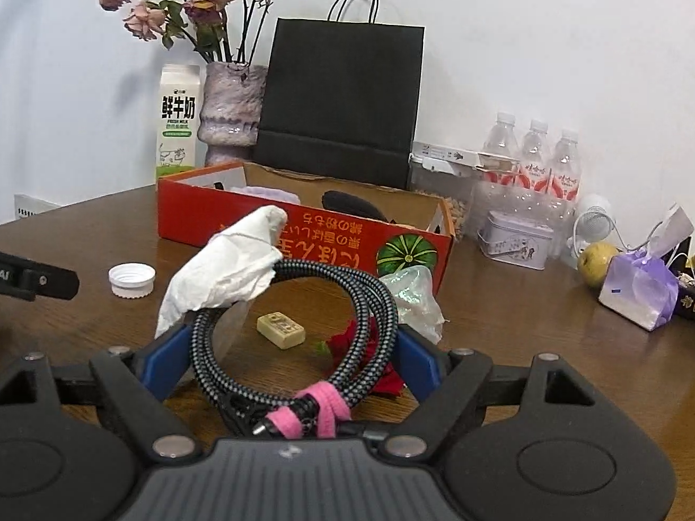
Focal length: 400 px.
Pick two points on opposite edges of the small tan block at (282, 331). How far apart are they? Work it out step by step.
Actual size ≈ 3.6 cm
Endpoints: (260, 316), (299, 343)
Size in the image = sqrt((299 - 260)^2 + (343 - 316)^2) = 47 px
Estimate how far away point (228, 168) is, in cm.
59.2
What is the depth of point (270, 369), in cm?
24.8
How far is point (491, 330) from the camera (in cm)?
32.7
